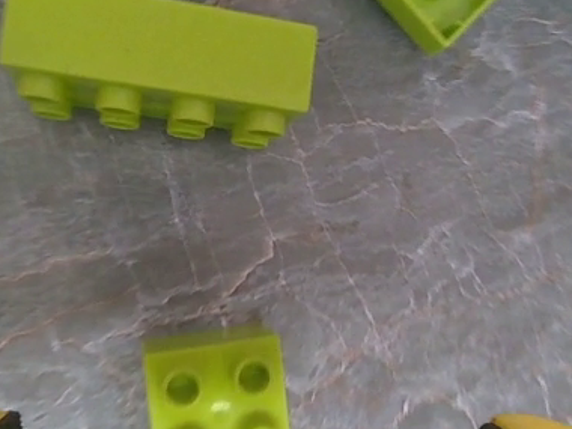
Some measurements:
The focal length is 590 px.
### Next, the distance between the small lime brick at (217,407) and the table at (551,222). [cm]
around 11.1 centimetres

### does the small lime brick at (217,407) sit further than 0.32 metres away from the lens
nope

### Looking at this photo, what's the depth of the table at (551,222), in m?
around 0.178 metres

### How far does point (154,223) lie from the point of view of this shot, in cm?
around 14.9 centimetres

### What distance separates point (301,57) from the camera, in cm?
around 12.7 centimetres

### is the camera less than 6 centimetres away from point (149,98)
nope

